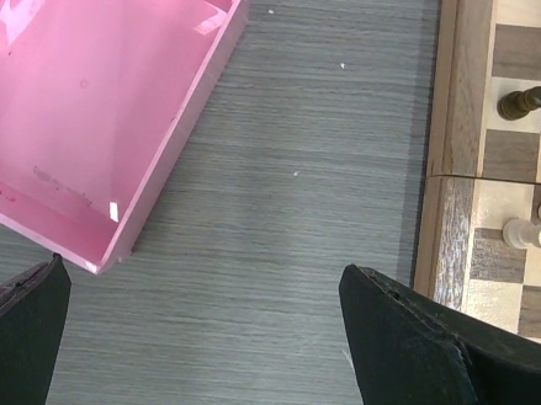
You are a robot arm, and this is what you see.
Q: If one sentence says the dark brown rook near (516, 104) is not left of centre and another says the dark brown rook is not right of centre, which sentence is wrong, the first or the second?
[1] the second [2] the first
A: 1
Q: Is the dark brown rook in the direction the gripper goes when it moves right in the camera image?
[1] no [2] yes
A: 2
